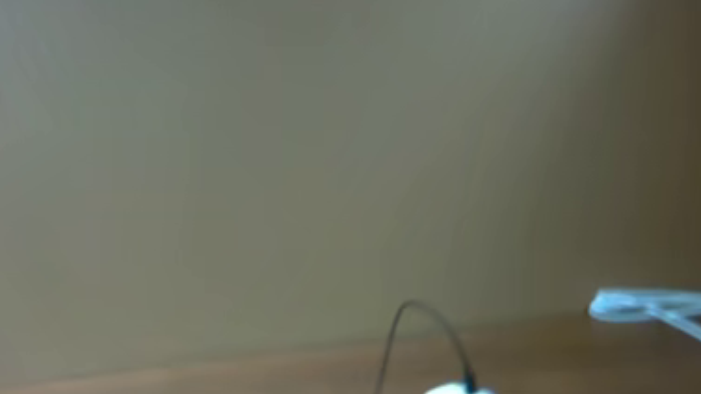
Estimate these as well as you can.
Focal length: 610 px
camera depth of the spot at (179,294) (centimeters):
92.7
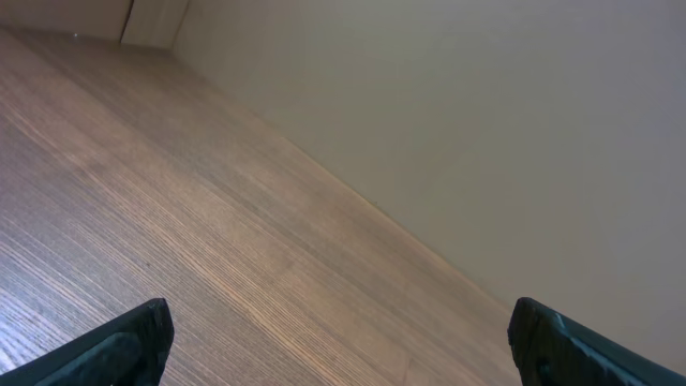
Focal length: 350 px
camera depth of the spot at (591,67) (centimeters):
49.4
